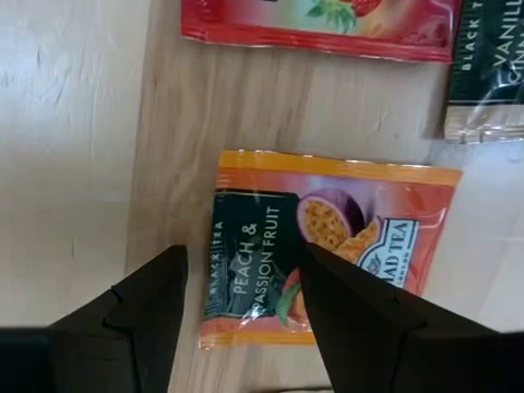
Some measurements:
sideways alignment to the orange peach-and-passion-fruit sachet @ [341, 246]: 2.8 centimetres right
